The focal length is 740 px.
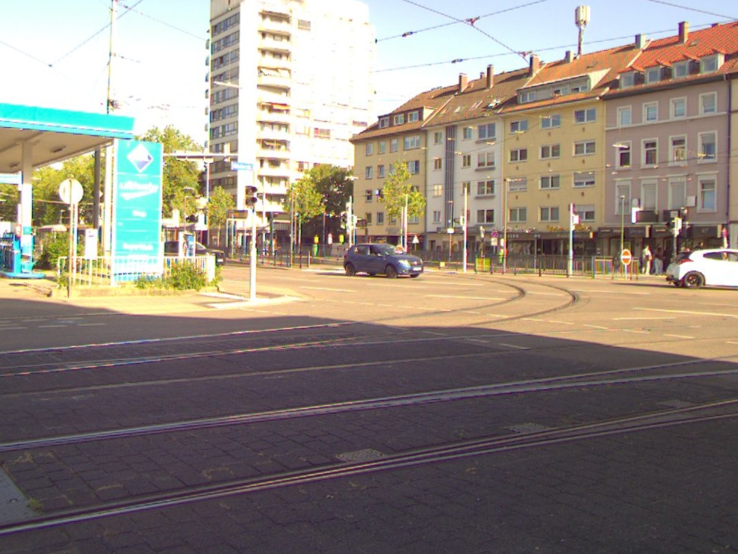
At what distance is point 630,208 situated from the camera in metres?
65.2

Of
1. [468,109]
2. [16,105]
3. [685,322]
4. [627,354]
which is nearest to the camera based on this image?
[627,354]

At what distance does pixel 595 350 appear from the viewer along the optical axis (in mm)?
10051

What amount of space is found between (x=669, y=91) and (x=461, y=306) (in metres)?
53.7

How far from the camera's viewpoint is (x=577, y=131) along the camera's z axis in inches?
2725

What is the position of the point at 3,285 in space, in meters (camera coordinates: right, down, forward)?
(-9.43, 0.26, 17.79)

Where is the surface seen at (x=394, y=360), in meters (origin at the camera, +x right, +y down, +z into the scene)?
(0.25, 0.89, 8.41)

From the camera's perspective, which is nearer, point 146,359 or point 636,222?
point 146,359

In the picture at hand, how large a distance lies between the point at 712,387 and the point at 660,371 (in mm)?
855

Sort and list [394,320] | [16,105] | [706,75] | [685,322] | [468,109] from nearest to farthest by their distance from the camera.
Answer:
[394,320] → [685,322] → [16,105] → [706,75] → [468,109]

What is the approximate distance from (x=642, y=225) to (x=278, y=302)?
52.7 metres

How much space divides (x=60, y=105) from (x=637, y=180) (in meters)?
53.9

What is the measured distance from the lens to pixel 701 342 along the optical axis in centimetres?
1147

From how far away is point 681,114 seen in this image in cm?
6236

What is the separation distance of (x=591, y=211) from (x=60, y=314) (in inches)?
2395

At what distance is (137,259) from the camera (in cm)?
1901

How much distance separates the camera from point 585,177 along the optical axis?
68.8 m

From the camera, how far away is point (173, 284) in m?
18.8

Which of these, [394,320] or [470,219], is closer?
[394,320]

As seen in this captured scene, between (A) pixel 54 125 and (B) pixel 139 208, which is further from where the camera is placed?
(A) pixel 54 125

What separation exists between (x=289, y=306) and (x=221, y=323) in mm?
3793

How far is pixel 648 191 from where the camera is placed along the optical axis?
64767mm

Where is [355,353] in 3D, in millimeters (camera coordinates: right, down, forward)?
(-184, 872, 8929)
